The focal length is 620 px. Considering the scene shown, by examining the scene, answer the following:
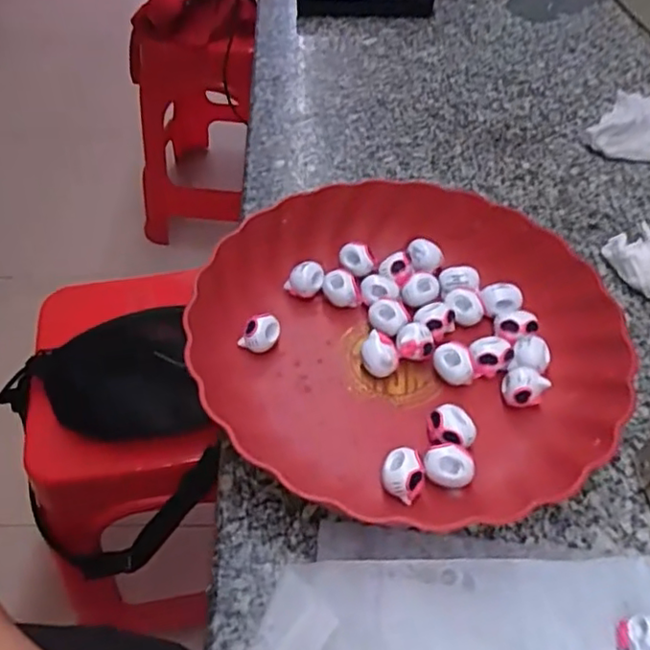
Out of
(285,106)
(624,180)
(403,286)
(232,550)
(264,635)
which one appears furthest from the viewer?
(285,106)

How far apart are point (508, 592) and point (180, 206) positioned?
1409 mm

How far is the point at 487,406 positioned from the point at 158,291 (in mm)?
558

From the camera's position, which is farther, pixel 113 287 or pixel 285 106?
pixel 113 287

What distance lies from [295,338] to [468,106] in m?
0.348

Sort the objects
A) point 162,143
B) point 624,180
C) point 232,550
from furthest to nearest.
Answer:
point 162,143 > point 624,180 > point 232,550

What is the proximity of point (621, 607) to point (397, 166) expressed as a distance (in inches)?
14.51

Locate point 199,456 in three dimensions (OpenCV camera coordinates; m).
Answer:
(-0.132, 0.136, 0.633)

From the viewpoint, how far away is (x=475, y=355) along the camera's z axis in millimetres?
382

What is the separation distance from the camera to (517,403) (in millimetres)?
367

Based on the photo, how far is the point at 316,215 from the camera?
43.4cm

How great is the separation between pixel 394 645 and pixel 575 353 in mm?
198

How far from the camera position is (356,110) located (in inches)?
23.74

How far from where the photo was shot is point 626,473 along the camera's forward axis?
359 millimetres

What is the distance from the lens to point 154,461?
63.0 cm

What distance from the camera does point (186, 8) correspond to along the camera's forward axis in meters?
1.291

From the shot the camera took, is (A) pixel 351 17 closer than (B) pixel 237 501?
No

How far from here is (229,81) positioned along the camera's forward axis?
130.8cm

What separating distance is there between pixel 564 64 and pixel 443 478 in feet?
1.744

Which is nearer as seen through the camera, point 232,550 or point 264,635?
point 264,635

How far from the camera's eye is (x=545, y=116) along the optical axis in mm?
609

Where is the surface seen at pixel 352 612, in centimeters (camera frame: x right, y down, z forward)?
(1.1, 13.5, 29.5)

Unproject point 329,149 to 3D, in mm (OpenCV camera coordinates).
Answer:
(2, -160, 558)
